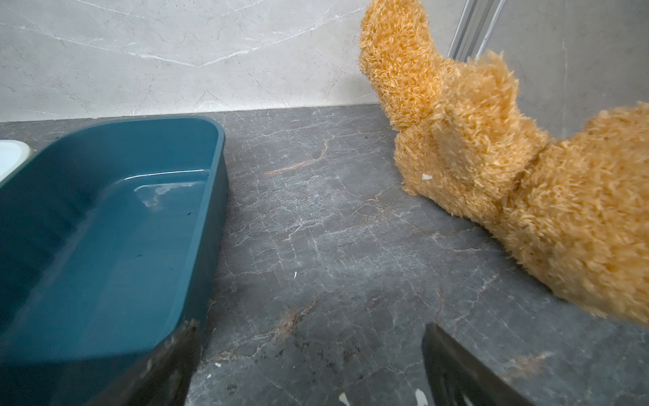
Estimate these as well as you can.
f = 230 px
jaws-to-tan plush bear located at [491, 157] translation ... Right 0.114 m, then up 0.047 m, then forward 0.082 m
